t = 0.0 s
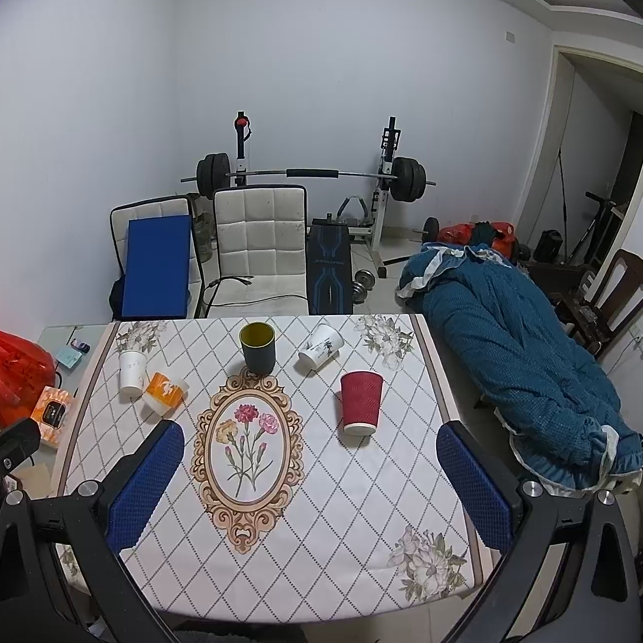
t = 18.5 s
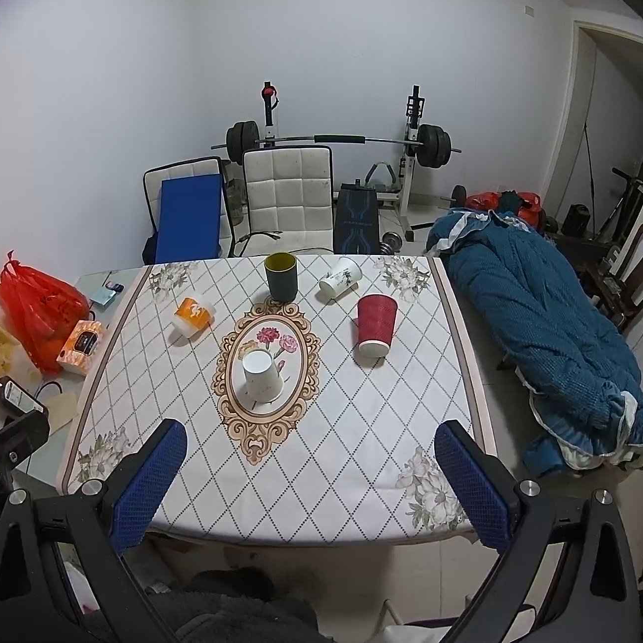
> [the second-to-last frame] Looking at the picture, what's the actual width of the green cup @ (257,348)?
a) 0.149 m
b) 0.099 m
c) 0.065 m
c)
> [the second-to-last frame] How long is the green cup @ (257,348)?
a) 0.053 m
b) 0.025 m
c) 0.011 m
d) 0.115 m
d)
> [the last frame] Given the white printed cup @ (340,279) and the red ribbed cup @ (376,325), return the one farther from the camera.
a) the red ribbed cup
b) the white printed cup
b)
